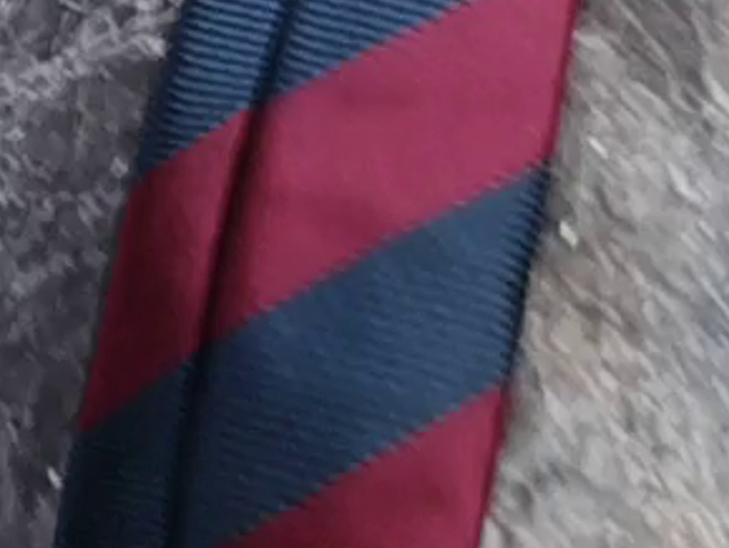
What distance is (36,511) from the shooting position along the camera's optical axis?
107 mm

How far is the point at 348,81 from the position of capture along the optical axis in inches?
4.08

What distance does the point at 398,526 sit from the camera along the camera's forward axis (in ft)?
0.315

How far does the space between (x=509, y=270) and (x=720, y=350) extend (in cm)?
2.8

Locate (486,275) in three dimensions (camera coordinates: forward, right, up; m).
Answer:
(0.100, 0.014, 0.000)

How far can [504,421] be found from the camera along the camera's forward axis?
0.101 meters

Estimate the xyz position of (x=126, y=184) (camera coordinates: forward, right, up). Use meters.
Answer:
(0.112, -0.032, 0.012)

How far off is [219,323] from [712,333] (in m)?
0.060

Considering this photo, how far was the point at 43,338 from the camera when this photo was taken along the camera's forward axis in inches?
4.35

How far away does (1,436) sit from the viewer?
109mm

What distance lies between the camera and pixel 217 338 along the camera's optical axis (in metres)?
0.101

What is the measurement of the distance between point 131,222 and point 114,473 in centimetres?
3.1

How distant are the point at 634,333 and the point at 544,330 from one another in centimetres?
1.1

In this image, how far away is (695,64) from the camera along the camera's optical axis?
0.343 feet

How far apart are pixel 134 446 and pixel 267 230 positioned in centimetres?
3.1

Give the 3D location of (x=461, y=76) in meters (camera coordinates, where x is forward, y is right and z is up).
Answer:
(0.103, 0.012, 0.024)

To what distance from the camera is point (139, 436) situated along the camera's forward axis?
101mm

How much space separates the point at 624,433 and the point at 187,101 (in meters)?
0.068
